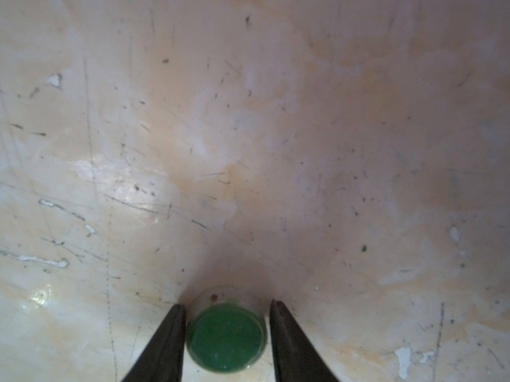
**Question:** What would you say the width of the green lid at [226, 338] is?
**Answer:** 1.2in

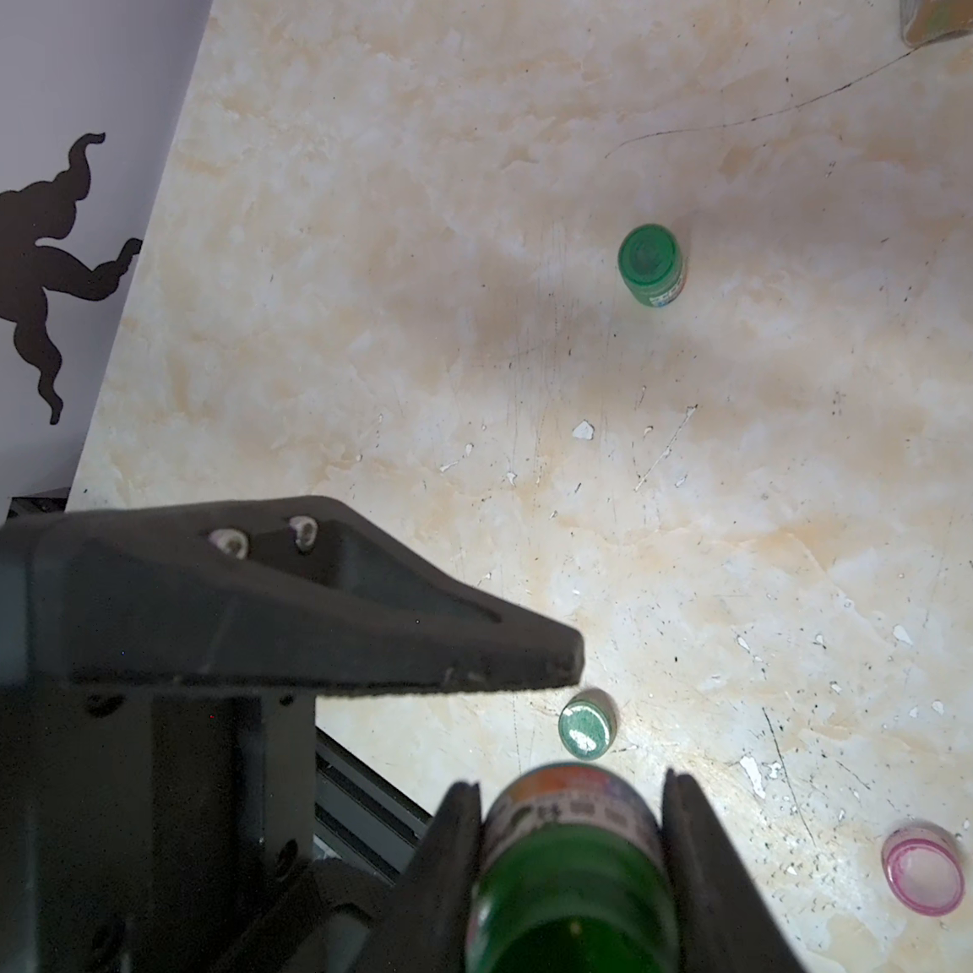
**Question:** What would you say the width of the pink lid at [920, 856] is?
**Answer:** 1.3in

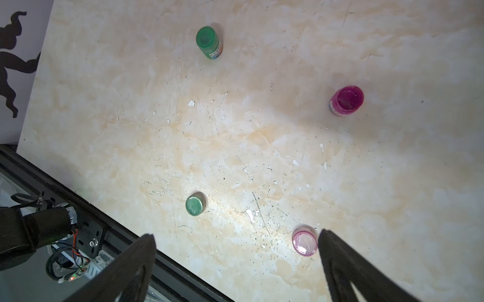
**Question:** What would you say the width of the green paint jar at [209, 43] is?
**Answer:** 1.3in

